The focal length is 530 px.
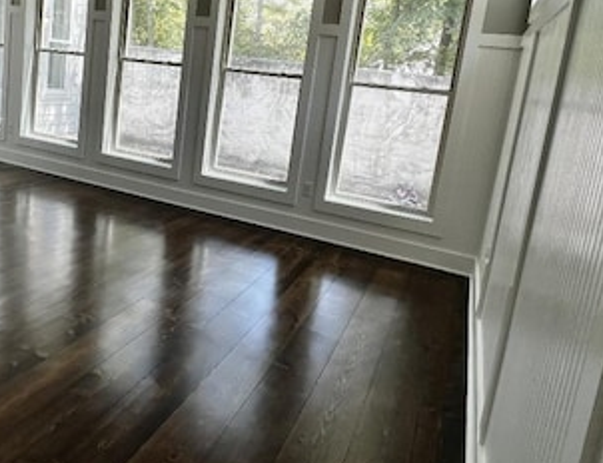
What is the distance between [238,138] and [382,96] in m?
1.25

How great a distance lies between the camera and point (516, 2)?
12.2 feet

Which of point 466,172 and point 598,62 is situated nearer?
point 598,62

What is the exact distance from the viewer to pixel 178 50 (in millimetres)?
4612

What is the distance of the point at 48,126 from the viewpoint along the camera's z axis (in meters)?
5.25

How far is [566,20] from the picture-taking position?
1859 millimetres

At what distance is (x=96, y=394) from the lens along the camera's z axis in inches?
83.2

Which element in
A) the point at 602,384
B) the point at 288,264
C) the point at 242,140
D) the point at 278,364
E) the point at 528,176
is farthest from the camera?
the point at 242,140

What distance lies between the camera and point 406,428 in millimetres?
2394

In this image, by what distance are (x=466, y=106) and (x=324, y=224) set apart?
134 centimetres

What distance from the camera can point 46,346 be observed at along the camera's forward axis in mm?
2314

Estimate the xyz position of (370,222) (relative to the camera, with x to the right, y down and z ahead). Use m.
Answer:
(0.47, -0.10, 4.34)

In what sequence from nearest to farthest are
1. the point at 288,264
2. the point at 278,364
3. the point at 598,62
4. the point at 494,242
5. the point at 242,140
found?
the point at 598,62 < the point at 278,364 < the point at 494,242 < the point at 288,264 < the point at 242,140

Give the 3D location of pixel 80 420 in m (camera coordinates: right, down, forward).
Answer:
(-0.83, 0.70, 1.96)

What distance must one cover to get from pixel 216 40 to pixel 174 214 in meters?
1.56

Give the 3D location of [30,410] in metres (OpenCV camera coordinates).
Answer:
(-1.02, 0.67, 1.93)

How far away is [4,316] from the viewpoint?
2466mm

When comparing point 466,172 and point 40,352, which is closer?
point 40,352

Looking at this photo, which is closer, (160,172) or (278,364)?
(278,364)

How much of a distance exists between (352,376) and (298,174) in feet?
6.89

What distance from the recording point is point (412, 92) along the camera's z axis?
163 inches

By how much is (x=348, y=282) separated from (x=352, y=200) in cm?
90

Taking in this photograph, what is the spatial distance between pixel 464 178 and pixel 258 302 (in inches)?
71.0
